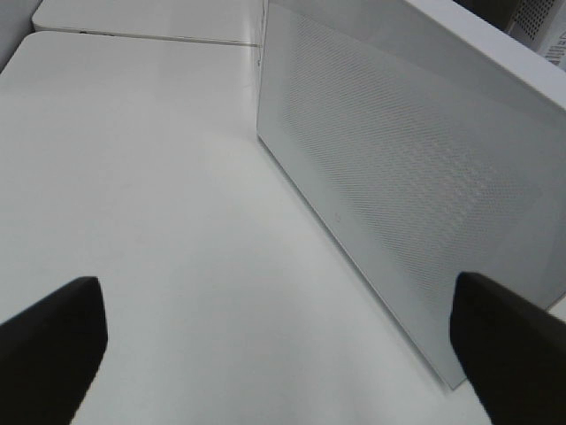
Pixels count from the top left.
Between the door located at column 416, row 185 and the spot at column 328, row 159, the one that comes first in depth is the door located at column 416, row 185.
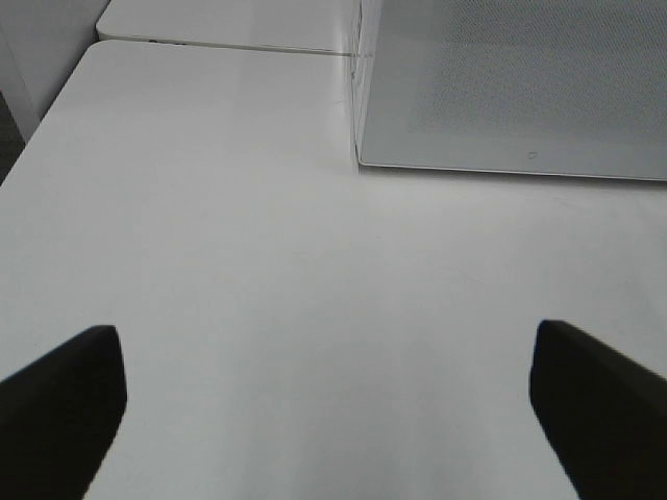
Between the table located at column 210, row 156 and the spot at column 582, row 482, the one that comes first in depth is the spot at column 582, row 482.
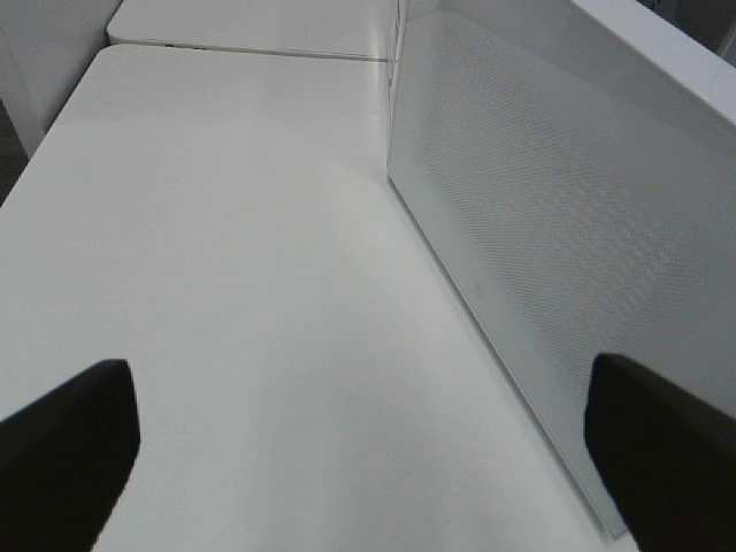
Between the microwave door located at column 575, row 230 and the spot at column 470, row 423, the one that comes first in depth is the microwave door located at column 575, row 230.
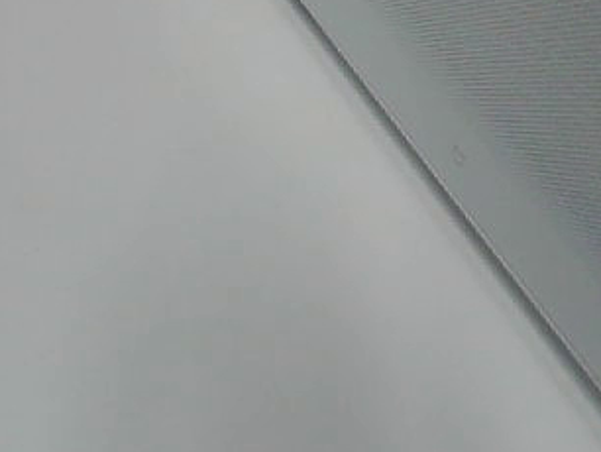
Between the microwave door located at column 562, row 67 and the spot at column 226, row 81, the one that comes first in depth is the microwave door located at column 562, row 67.
